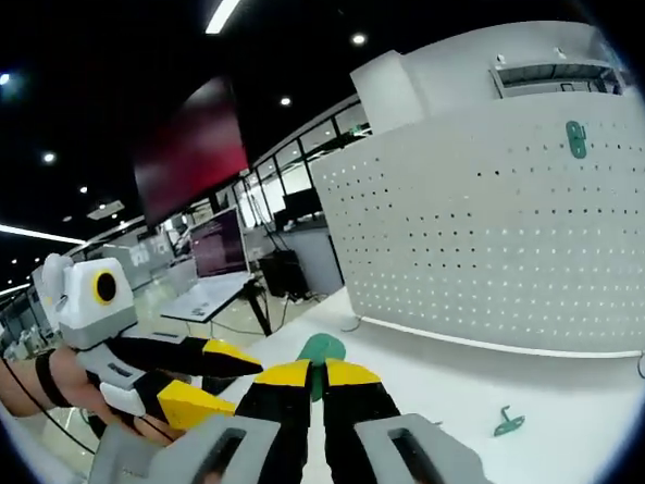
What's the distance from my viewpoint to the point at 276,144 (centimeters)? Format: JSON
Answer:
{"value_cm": 484.2}
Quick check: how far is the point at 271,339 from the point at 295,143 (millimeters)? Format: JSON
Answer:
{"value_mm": 4769}
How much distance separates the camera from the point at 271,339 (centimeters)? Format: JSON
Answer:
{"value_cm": 54.0}
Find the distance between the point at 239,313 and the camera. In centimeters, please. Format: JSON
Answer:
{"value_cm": 265.3}
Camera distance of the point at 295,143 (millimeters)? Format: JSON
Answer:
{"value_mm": 4637}
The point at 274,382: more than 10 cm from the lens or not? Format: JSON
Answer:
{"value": false}
